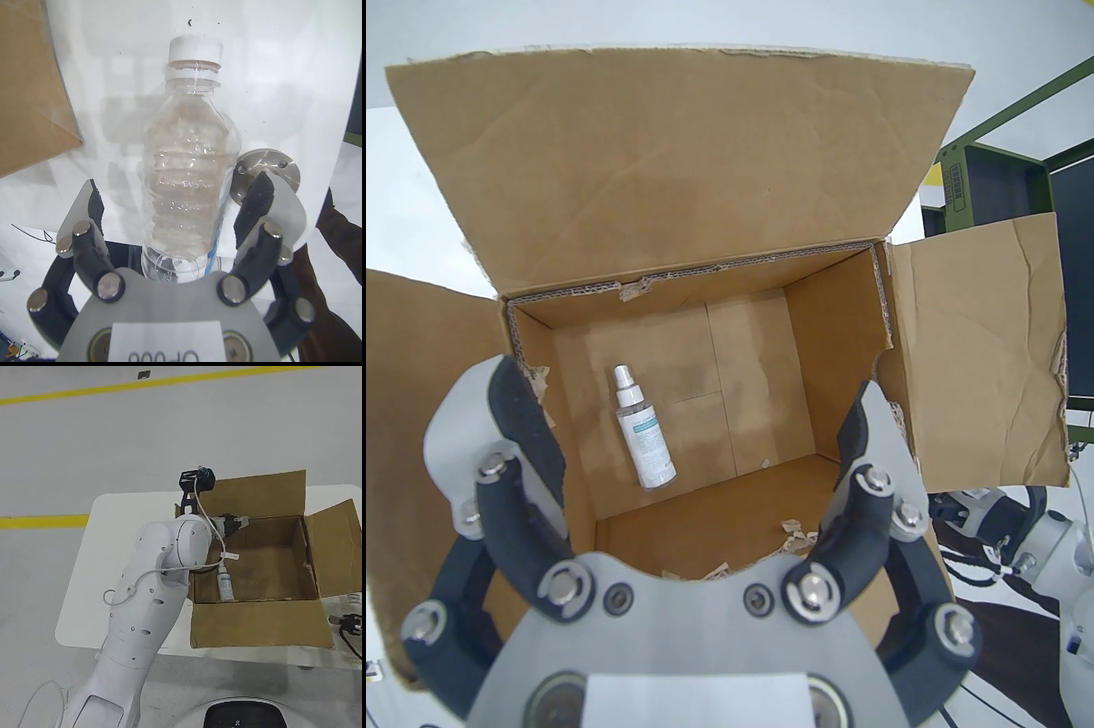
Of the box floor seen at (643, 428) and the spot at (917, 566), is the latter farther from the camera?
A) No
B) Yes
A)
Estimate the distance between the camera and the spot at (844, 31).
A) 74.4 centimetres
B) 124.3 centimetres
B)
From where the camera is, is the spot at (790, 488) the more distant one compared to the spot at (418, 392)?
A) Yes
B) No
A)
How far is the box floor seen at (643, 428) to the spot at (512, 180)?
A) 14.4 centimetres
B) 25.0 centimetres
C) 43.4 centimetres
B)
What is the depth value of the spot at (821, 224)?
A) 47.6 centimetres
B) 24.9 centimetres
B)
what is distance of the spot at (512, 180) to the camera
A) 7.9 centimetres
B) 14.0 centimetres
B)
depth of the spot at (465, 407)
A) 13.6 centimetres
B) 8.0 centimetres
B)
